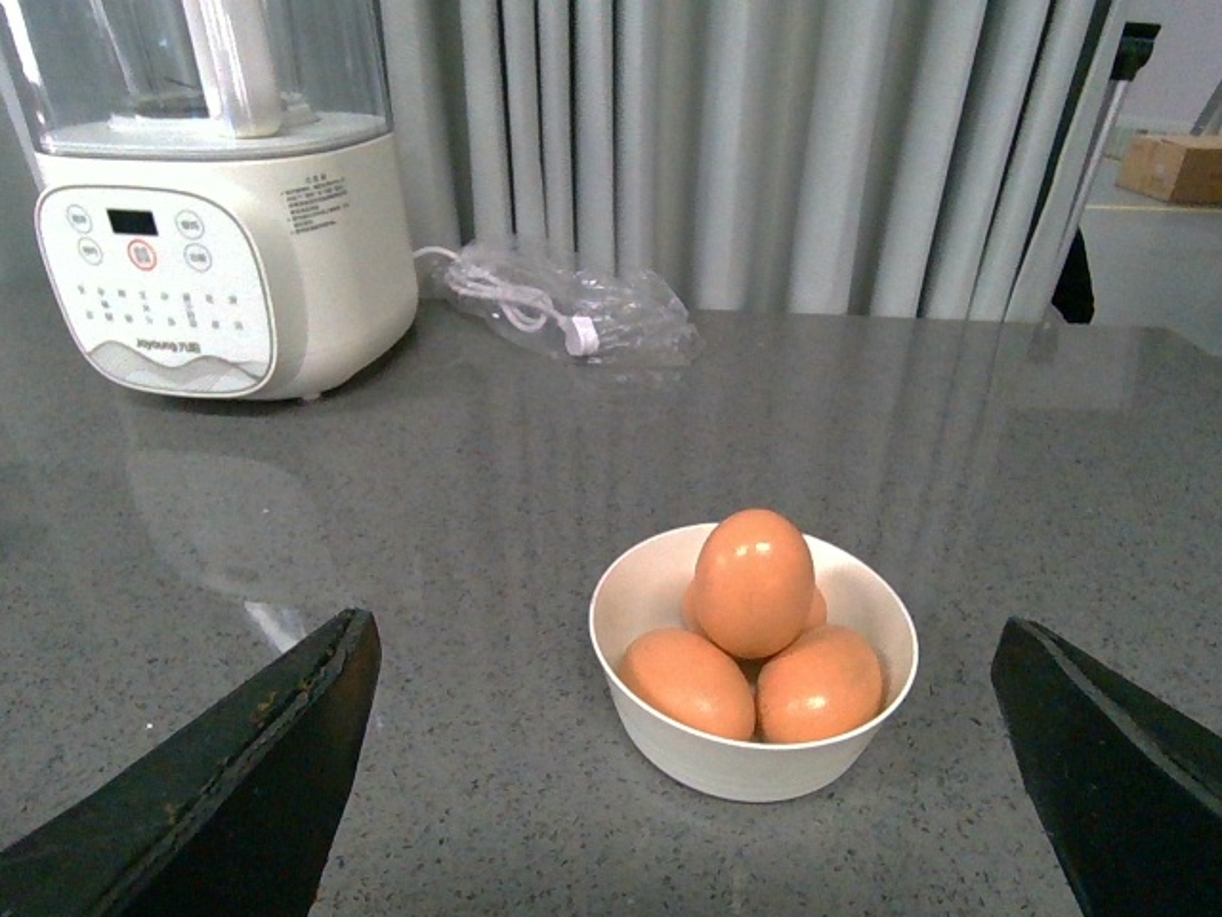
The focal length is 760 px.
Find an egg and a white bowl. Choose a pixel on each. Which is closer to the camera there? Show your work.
Egg: at (673, 667), depth ~ 26.6 cm
White bowl: at (638, 597), depth ~ 31.4 cm
Depths: 26.6 < 31.4
Closer: egg
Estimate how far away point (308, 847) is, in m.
0.083
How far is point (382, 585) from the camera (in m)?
0.367
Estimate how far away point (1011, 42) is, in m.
0.578
